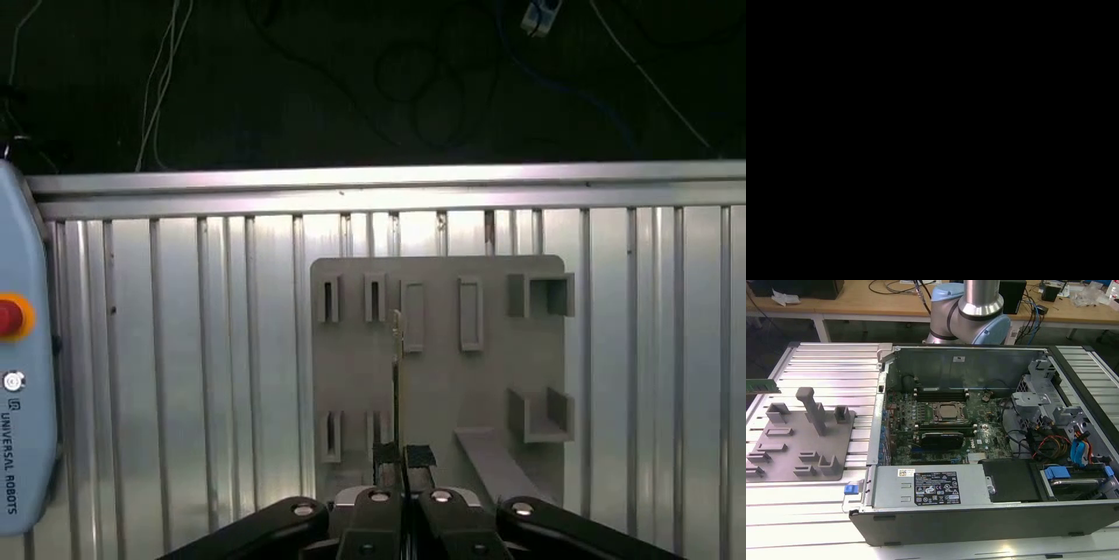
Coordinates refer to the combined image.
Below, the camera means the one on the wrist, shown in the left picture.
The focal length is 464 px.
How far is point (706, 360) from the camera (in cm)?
38.6
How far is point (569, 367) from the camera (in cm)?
38.6
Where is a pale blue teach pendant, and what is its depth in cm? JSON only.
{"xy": [25, 398], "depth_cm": 35.2}
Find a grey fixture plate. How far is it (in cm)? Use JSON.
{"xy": [466, 391], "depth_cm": 37.8}
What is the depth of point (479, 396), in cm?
37.9
